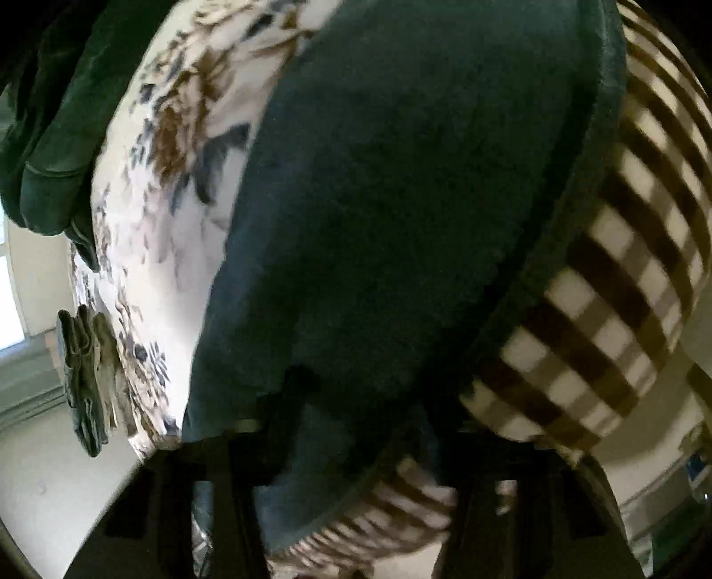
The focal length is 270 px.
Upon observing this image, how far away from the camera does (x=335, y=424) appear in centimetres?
15.4

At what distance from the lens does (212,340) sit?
0.620 ft

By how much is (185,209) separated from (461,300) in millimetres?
252

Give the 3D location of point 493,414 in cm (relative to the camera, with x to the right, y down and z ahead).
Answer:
(7.9, 6.6, 12.6)

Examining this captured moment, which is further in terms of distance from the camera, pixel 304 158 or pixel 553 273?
pixel 304 158

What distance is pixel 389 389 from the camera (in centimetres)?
13.8

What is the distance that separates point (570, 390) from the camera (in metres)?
0.102

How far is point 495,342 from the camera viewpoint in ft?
0.386

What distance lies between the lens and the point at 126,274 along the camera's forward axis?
346 millimetres

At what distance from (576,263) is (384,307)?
99 mm

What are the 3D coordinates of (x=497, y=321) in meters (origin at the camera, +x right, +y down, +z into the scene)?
(0.069, 0.012, 0.115)

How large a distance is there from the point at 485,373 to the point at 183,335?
0.303 m

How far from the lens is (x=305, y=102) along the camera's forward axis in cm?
12.9

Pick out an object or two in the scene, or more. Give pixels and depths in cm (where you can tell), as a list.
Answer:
- brown checked blanket (623,290)
- floral sheet (178,134): 20.9 cm

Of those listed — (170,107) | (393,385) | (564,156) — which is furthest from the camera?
(170,107)

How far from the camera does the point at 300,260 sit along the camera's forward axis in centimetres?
15.0

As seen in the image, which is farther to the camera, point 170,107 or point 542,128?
point 170,107

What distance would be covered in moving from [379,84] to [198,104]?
20.4 cm
